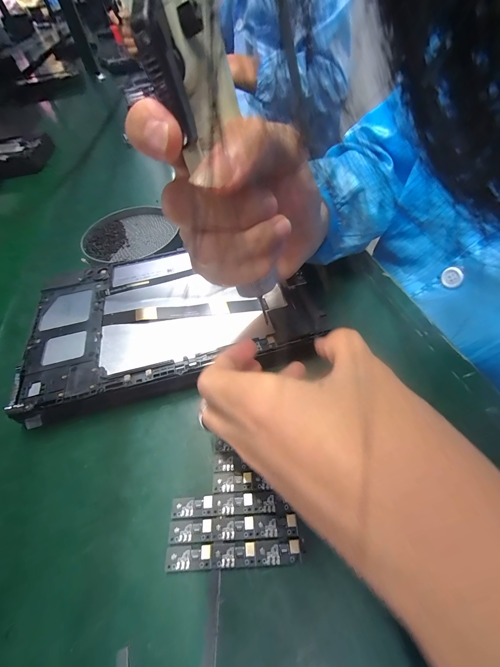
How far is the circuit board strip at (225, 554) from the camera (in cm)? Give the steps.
Endpoints: (165, 560), (301, 551)
Physical span ~ 7.6 cm
Span in pixels = sqrt((301 - 165)**2 + (560 - 551)**2) = 136 px
Focal length ~ 270 px
Depth = focal length * physical span / span in pixels = 270 * 7.6 / 136 = 15.1 cm
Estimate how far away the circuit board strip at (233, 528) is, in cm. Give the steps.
Endpoints: (168, 532), (297, 525)
Physical span ~ 7.6 cm
Span in pixels = sqrt((297 - 168)**2 + (532 - 525)**2) = 129 px
Depth = focal length * physical span / span in pixels = 270 * 7.6 / 129 = 15.9 cm
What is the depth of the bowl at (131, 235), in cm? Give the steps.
Endpoints: (81, 251), (175, 225)
Physical span ~ 12.0 cm
Span in pixels = sqrt((175 - 81)**2 + (251 - 225)**2) = 98 px
Depth = focal length * physical span / span in pixels = 270 * 12.0 / 98 = 33.1 cm
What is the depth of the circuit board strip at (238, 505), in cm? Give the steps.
Endpoints: (171, 510), (286, 503)
Physical span ~ 7.1 cm
Span in pixels = sqrt((286 - 171)**2 + (510 - 503)**2) = 115 px
Depth = focal length * physical span / span in pixels = 270 * 7.1 / 115 = 16.7 cm
